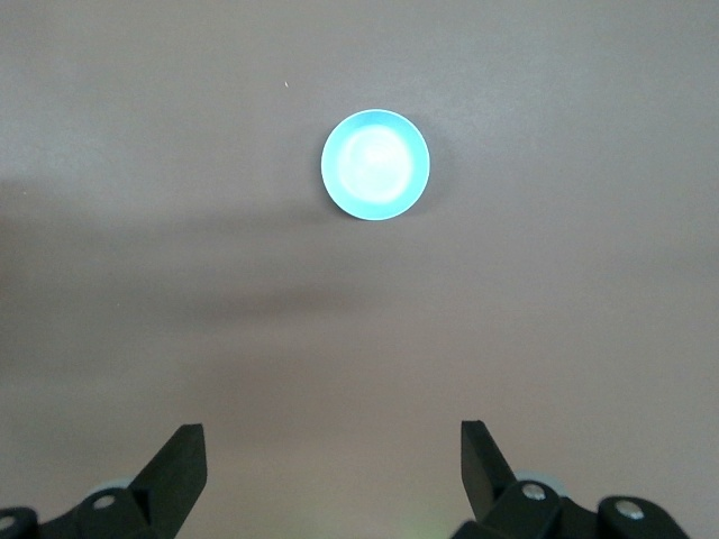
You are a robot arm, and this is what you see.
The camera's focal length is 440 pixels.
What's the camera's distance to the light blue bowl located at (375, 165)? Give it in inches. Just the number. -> 20.3
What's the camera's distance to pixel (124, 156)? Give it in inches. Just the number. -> 20.6
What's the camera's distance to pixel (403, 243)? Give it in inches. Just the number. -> 21.4
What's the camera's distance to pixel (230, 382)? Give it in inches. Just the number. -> 23.4
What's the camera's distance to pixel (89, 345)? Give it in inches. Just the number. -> 23.1
